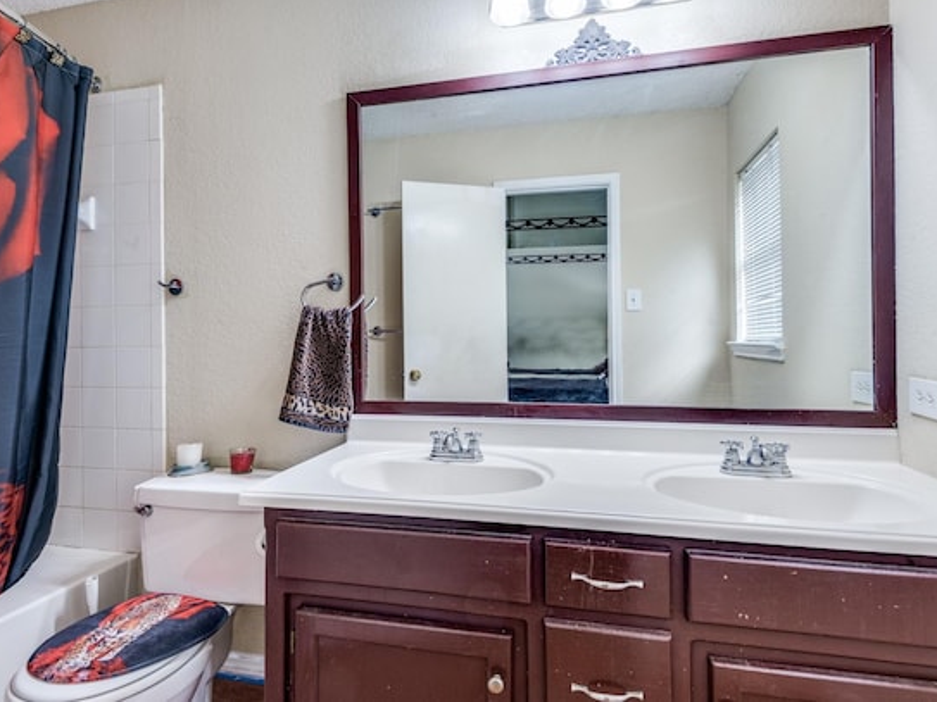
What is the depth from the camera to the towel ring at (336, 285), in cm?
164.4
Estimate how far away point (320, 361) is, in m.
1.549
